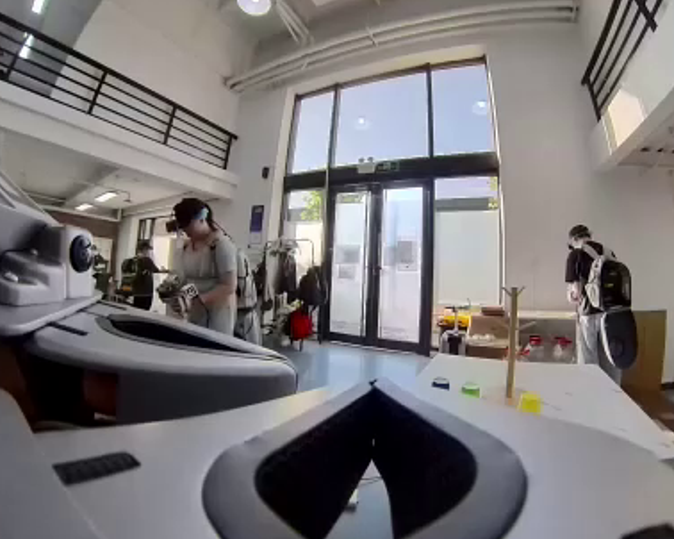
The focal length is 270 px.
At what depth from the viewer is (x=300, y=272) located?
4.074 meters

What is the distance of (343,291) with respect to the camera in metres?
4.041

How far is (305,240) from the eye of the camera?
4026mm

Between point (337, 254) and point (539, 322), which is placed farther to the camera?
point (337, 254)

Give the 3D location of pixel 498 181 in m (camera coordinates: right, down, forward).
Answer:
(2.075, -1.123, 2.979)

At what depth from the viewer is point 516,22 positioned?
2.392m

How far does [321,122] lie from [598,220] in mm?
4408

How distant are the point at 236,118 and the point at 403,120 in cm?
342.3

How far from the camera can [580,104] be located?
218.6cm

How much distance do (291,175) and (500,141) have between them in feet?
10.888

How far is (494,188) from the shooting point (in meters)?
3.025

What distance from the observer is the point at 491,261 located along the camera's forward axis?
10.010 feet

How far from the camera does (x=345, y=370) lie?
10.013 ft

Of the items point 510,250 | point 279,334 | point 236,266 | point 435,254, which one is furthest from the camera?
point 279,334

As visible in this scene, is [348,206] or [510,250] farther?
[348,206]

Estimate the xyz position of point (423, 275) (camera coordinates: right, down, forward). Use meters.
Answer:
(1.137, 0.096, 3.448)

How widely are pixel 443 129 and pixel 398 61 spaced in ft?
4.615

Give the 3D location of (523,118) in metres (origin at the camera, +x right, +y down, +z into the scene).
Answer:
(2.328, -1.890, 2.593)

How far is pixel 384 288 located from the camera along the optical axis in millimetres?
3744

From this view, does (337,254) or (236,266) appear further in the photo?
(337,254)

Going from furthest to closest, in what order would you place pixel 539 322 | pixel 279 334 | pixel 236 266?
pixel 279 334
pixel 539 322
pixel 236 266

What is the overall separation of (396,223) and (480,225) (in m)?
1.146

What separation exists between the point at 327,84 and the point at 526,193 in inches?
150.62
